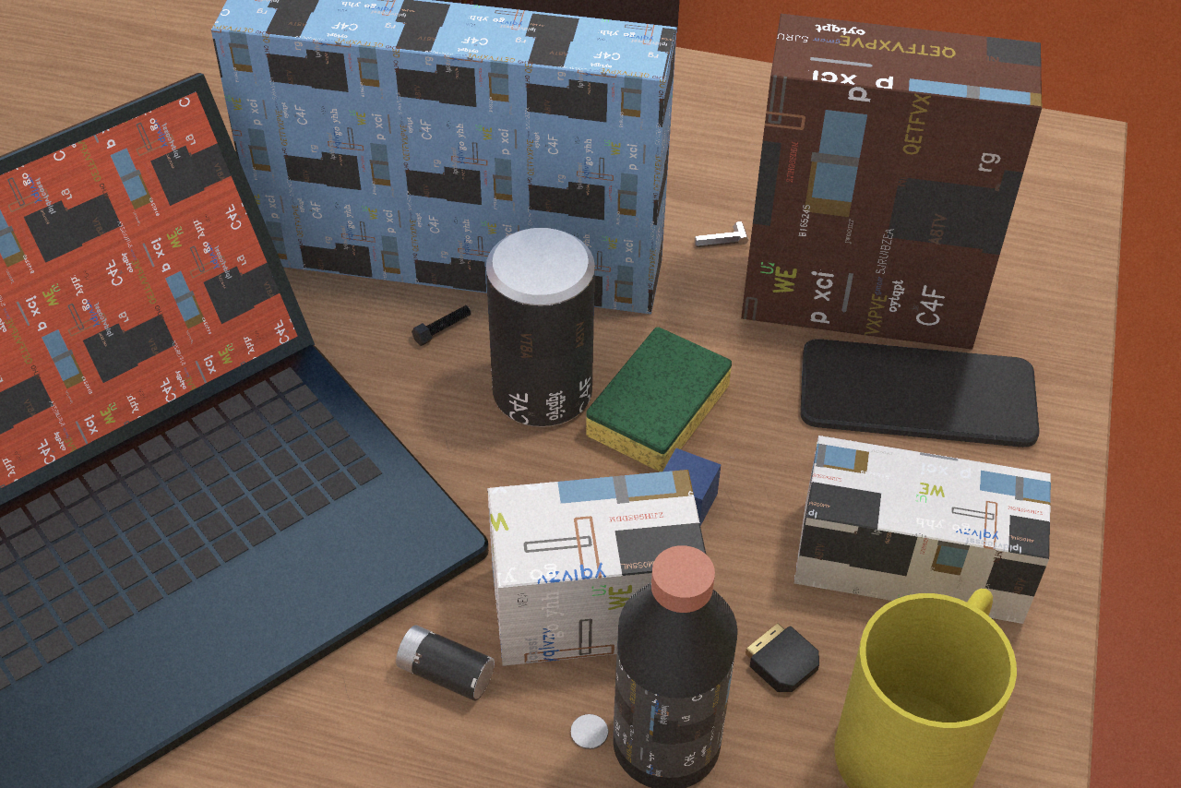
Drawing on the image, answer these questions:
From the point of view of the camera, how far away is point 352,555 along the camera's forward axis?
3.121ft

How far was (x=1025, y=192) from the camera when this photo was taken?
1.188 meters

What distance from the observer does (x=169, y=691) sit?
2.919ft

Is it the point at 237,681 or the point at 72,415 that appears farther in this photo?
the point at 72,415

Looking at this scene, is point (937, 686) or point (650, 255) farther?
point (650, 255)

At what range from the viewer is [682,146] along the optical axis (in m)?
1.218

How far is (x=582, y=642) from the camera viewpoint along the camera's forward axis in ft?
2.978

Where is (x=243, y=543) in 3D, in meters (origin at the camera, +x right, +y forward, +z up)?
(-0.209, 0.955, -0.090)

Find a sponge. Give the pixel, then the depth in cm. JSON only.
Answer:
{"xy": [658, 398], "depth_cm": 101.8}

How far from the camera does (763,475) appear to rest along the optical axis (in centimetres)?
101.0

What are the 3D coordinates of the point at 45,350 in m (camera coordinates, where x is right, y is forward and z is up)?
(-0.332, 0.968, 0.027)

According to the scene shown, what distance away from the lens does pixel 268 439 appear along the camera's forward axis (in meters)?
1.008

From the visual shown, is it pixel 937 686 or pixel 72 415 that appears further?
pixel 72 415

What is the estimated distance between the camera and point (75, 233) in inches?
37.92

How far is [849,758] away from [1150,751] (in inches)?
40.09

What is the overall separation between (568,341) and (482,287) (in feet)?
0.504

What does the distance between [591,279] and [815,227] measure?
163 millimetres

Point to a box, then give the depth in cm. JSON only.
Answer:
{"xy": [888, 177], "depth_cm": 98.3}

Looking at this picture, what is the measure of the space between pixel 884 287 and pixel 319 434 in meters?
0.382
